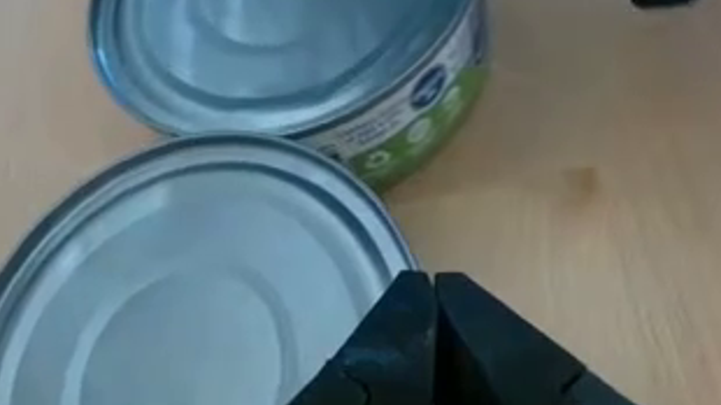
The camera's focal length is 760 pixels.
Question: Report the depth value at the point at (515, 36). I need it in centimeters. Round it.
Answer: The depth is 17 cm.

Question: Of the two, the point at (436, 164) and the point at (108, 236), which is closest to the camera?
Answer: The point at (108, 236) is nearer.

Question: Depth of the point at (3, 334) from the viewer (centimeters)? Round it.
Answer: 13 cm from the camera.

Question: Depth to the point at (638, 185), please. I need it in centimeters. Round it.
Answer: Maybe 15 cm.

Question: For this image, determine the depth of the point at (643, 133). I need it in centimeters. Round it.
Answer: Its depth is about 15 cm.

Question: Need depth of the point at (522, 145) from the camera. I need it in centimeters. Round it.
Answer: I'd say 16 cm.

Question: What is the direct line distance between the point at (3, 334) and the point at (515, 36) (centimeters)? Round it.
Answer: 12 cm or so.

